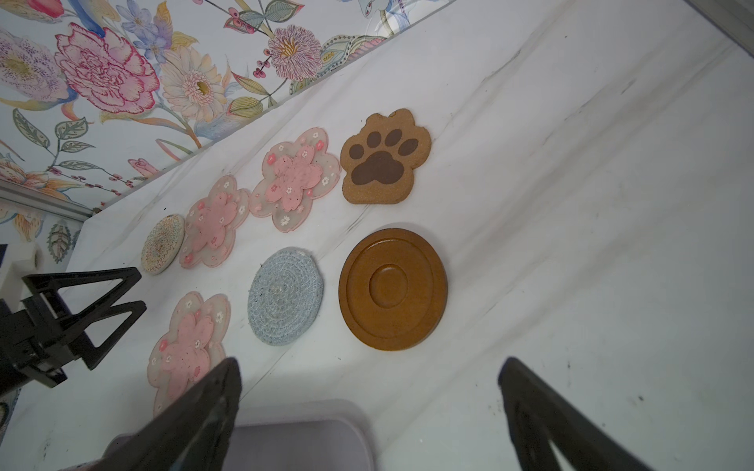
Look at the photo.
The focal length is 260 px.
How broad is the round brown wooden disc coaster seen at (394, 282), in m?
0.109 m
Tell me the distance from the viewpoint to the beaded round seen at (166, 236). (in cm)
46.7 cm
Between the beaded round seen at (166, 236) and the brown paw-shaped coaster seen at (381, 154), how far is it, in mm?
413 mm
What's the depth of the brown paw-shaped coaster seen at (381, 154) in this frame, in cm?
32.0 cm
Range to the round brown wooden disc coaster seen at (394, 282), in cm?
25.6 cm
